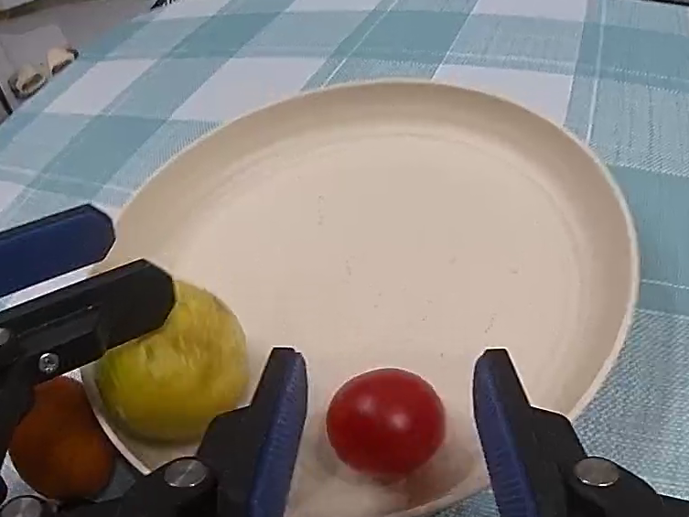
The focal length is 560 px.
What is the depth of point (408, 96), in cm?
25.3
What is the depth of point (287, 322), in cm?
19.7
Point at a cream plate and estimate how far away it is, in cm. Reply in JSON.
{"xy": [391, 184], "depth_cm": 23.8}
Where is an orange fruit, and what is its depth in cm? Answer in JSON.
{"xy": [61, 445], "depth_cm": 13.9}
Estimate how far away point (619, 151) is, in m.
0.24
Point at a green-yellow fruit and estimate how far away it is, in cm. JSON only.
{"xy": [176, 376], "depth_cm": 13.8}
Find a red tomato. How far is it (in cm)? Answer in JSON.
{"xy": [386, 422], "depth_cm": 13.4}
